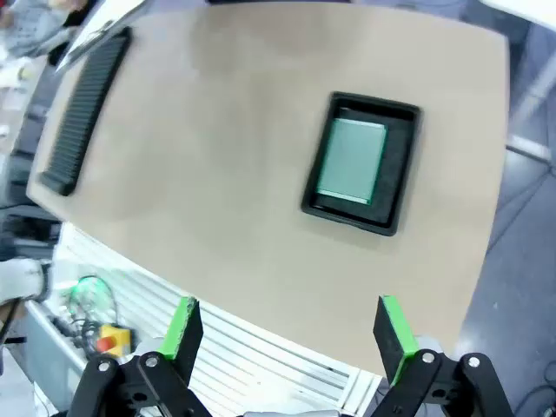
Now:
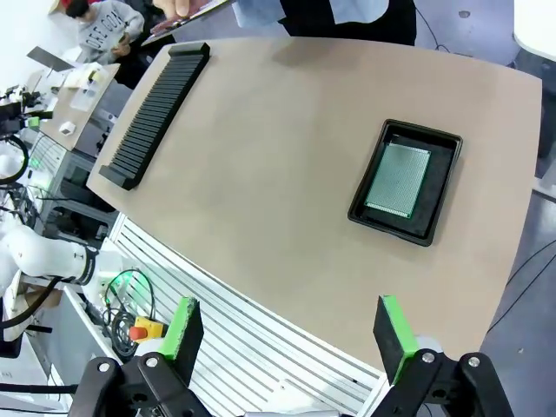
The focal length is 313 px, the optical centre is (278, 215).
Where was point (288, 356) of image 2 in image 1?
[259, 349]
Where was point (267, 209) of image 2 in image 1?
[211, 205]
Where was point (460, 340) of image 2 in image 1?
[434, 329]
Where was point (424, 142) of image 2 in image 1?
[378, 115]
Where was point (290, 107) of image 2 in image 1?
[223, 85]
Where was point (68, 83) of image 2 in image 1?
[0, 84]
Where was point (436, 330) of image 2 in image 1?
[408, 321]
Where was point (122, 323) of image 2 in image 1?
[90, 332]
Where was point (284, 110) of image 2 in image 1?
[217, 90]
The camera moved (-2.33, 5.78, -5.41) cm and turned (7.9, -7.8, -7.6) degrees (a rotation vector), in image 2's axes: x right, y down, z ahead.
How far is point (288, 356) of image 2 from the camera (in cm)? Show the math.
Match in image 1: (259, 349)
Lens distortion: too large to triangulate
Depth by eye ≈ 63.3 cm
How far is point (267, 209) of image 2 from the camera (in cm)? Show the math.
Match in image 1: (211, 205)
Lens distortion: small
With the camera's turn undone = (211, 205) rotated by (-7.9, 7.8, 7.6) degrees = (253, 242)
Parallax in y = 242 − 209 = 33 px
Pixels from centre = 242 − 215 = 27 px
Depth = (focal length × move down − pixels from centre × move ahead) / parallax = (313 × 5.78 − 27 × (-5.41)) / 33 = (1809.14 − (-146.07)) / 33 = 1955.21 / 33 = 59.2 cm
